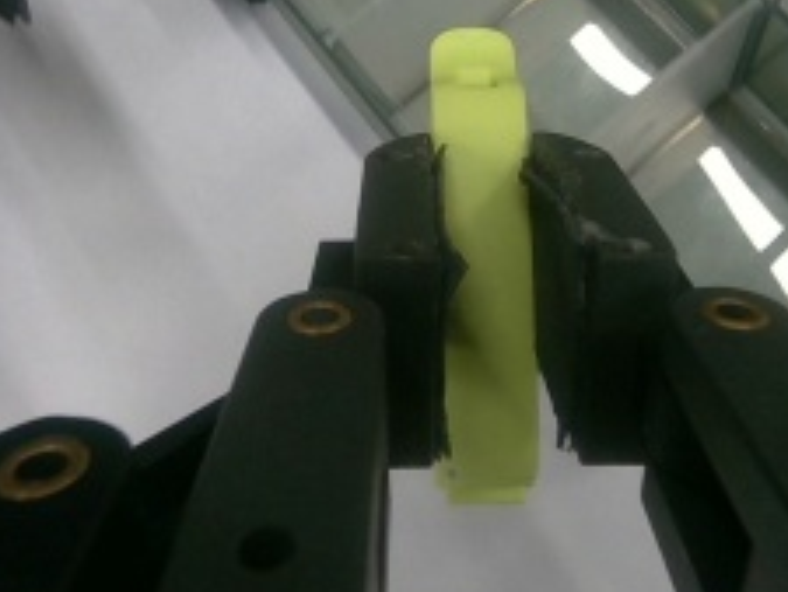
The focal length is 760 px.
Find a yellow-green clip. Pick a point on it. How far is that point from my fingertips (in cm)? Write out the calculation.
Where the fingertips would meet: pixel (486, 261), depth ~ 11.2 cm
Yellow-green clip: pixel (488, 173), depth ~ 9.2 cm
Forward = object depth - fingertip depth = 9.2 - 11.2 = -2.0 cm
Right of the fingertips ~ -0.1 cm
Down from the fingertips ~ -1.2 cm
Distance = sqrt(forward**2 + right**2 + down**2) = sqrt((-2.0)**2 + (-0.1)**2 + (-1.2)**2) = 2.3 cm
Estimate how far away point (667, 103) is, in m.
0.146
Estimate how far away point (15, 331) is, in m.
0.203
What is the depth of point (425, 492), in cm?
16.7
